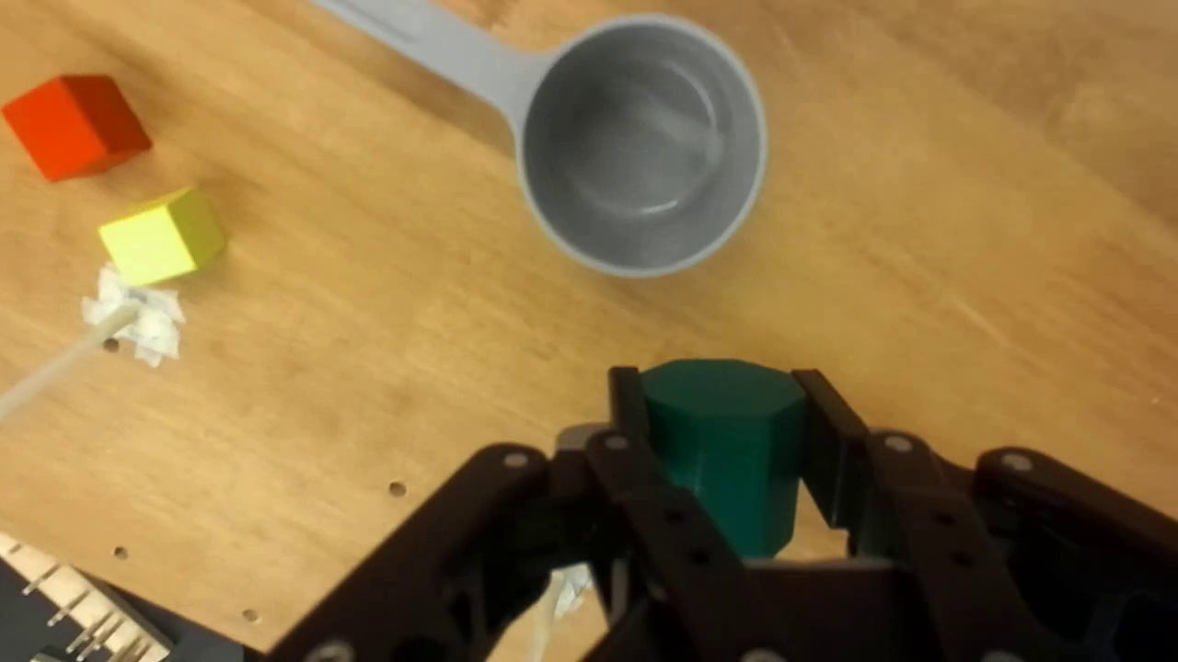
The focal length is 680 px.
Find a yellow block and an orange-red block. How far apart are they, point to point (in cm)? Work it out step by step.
Yellow block: pixel (161, 240), depth ≈ 28.7 cm
Orange-red block: pixel (68, 130), depth ≈ 27.2 cm
Gap across the image ≈ 5.0 cm
Depth gap = 28.7 - 27.2 = 1.5 cm
Straight-line distance = √(gap across the image² + depth gap²) = √(5.0² + 1.5²) = 5.2 cm
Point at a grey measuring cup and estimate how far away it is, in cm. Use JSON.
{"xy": [636, 256], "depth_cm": 25.7}
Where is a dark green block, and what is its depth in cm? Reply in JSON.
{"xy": [731, 460], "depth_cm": 14.0}
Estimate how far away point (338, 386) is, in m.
0.341
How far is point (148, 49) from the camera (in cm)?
28.6
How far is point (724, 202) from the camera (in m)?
0.260
